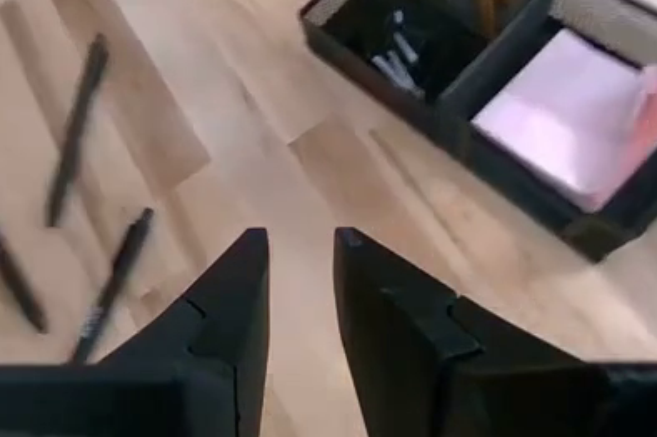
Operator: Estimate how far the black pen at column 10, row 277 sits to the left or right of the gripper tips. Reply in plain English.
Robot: For the black pen at column 10, row 277: 0.164 meters left.
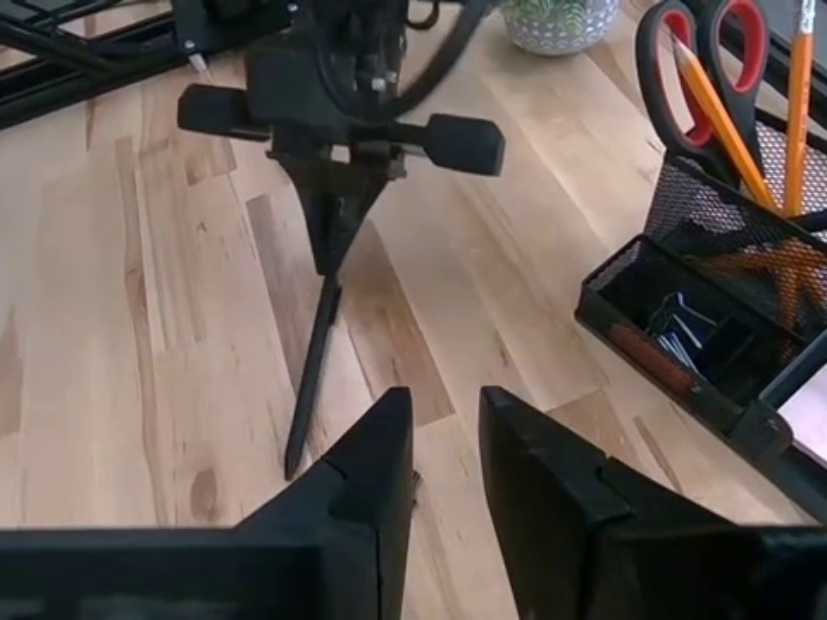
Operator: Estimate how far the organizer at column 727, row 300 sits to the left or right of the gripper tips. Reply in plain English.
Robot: For the organizer at column 727, row 300: 0.163 meters right.
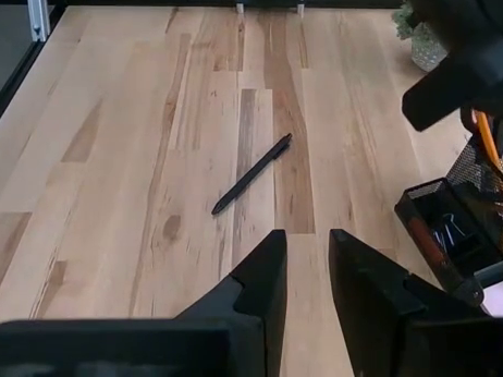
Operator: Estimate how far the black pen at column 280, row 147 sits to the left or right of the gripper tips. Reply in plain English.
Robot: For the black pen at column 280, row 147: 0.010 meters left.
